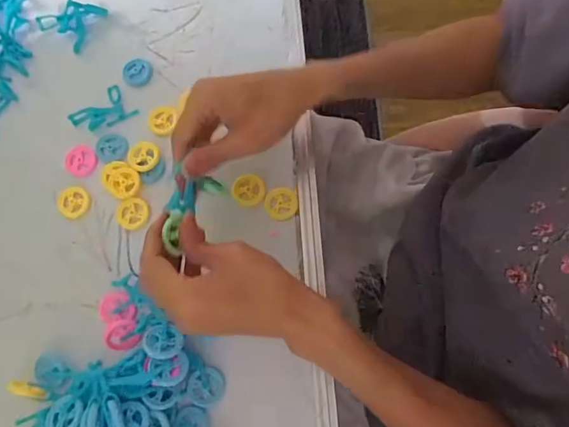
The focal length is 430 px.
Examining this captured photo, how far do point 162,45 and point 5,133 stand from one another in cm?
18.1

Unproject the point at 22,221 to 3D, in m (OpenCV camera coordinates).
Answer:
(-0.247, 0.007, 0.401)

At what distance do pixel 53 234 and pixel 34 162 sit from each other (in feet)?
0.26

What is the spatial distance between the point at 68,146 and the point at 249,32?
217mm

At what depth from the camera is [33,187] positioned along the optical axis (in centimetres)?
40.9

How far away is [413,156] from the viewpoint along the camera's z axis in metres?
0.54

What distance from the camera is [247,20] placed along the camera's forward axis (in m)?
0.46

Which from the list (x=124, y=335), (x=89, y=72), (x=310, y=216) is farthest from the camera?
(x=89, y=72)

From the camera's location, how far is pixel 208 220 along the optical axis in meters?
0.51

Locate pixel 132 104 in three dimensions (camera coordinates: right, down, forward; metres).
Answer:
(-0.151, -0.108, 0.426)

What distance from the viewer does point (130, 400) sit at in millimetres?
320

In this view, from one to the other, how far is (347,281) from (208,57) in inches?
11.52

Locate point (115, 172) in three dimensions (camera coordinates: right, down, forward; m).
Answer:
(-0.158, -0.039, 0.403)

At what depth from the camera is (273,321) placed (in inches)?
11.45

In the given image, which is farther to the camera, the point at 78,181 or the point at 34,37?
the point at 34,37

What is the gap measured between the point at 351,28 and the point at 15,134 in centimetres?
85.7

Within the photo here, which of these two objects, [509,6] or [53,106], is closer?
[509,6]

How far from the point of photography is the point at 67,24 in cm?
44.2

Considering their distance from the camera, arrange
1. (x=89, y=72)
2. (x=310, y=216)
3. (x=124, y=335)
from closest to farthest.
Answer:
(x=124, y=335) → (x=310, y=216) → (x=89, y=72)

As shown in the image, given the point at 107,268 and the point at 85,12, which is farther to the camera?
the point at 85,12

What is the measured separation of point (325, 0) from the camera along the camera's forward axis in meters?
1.04

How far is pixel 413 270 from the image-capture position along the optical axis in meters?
0.44

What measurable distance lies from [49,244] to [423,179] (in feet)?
1.29
